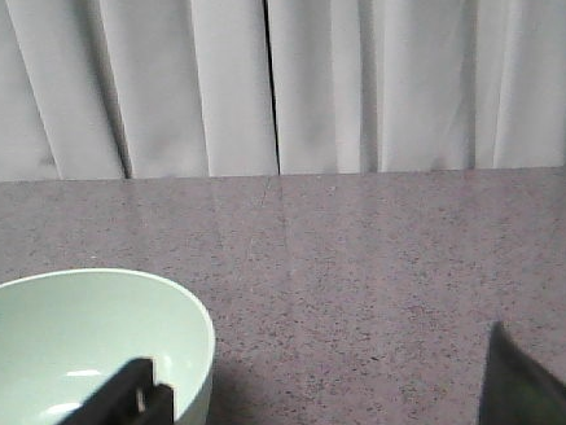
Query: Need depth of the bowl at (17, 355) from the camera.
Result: approximately 43.3 centimetres
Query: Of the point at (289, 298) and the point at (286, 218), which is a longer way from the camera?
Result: the point at (286, 218)
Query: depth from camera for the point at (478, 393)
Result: approximately 43.7 centimetres
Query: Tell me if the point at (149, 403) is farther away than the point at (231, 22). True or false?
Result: false
